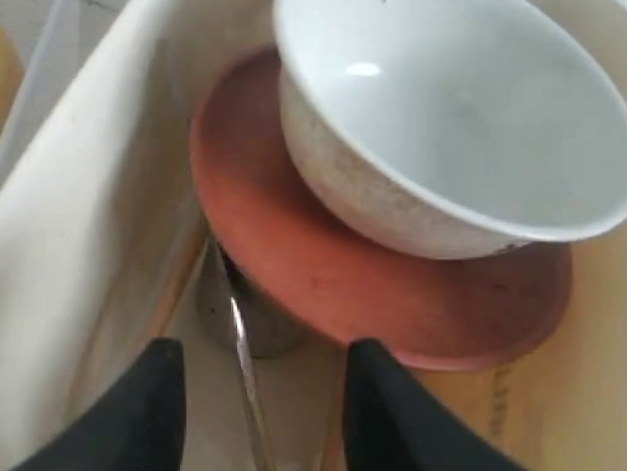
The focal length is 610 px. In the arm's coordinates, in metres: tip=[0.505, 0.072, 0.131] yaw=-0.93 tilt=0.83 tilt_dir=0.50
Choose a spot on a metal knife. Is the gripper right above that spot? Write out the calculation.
Metal knife: at (246, 400)
Spot straight below the gripper: (197, 458)
Gap right in the picture ≈ 0.019 m
Gap up in the picture ≈ 0.024 m
Picture right, in the arm's axes = (cos(yaw), sin(yaw)) = (cos(-0.93), sin(-0.93)) = (0.598, -0.802)
Picture up, in the arm's axes = (-sin(yaw), cos(yaw)) = (0.802, 0.598)
Move = gap right · picture right + gap up · picture up = 0.019 · (0.598, -0.802) + 0.024 · (0.802, 0.598) = (0.031, -0.001) m
Target = tip + move = (0.505, 0.072) + (0.031, -0.001) = (0.536, 0.071) m
Distance to move = √(0.031² + (-0.001)²) = 0.031 m
Lined up (within 0.02 m)? 0.031 ≥ 0.02, so no
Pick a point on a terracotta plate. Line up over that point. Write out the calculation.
Terracotta plate: at (364, 275)
Spot straight below the gripper: (197, 458)
Gap right in the picture ≈ 0.037 m
Gap up in the picture ≈ 0.042 m
Picture right, in the arm's axes = (cos(yaw), sin(yaw)) = (cos(-0.93), sin(-0.93)) = (0.598, -0.802)
Picture up, in the arm's axes = (-sin(yaw), cos(yaw)) = (0.802, 0.598)
Move = gap right · picture right + gap up · picture up = 0.037 · (0.598, -0.802) + 0.042 · (0.802, 0.598) = (0.056, -0.005) m
Target = tip + move = (0.505, 0.072) + (0.056, -0.005) = (0.561, 0.067) m
Distance to move = √(0.056² + (-0.005)²) = 0.056 m
Lined up before the move (within 0.02 m)? 0.056 ≥ 0.02, so no
